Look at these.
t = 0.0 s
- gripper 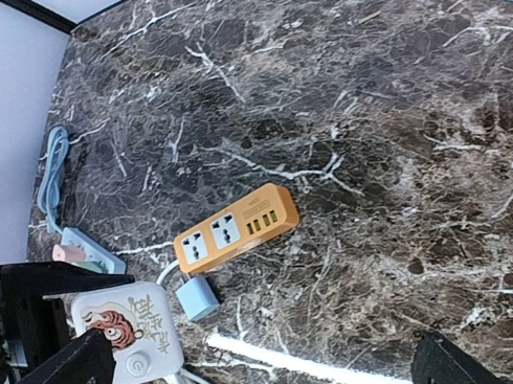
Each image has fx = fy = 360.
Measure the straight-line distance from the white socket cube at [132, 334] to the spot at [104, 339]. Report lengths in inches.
That's roughly 3.9 inches.
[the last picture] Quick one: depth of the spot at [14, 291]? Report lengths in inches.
About 7.5 inches.
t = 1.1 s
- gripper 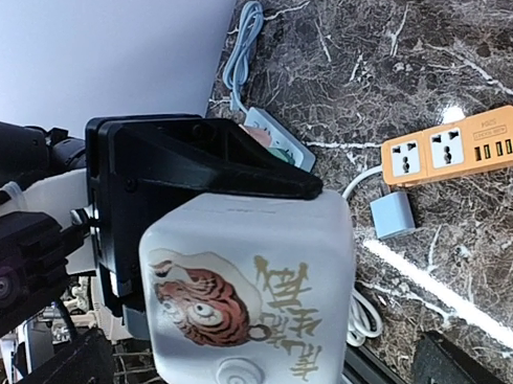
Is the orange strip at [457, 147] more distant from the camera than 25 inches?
No.
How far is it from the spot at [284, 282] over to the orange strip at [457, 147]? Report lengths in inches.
approx 11.3 inches
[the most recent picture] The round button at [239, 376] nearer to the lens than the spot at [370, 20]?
Yes.
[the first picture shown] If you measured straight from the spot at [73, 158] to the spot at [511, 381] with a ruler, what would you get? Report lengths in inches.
I'd say 30.6 inches.
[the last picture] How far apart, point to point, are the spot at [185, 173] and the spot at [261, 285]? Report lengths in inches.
It comes to 2.2 inches.
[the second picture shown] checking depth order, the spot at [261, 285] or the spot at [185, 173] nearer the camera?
The spot at [261, 285], by the look of it.
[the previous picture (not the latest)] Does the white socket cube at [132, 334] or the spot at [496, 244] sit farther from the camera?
The spot at [496, 244] is farther.
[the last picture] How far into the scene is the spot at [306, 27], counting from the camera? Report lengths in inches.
21.1 inches from the camera.
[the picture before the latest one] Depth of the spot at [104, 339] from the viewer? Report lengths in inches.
Its depth is about 3.7 inches.
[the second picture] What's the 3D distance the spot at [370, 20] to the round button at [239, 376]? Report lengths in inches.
Around 18.1 inches, point to point.
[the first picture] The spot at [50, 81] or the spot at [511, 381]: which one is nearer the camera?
Pretty sure it's the spot at [511, 381].
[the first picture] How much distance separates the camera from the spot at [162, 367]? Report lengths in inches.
Looks like 7.4 inches.
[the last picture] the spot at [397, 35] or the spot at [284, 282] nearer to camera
The spot at [284, 282], it seems.
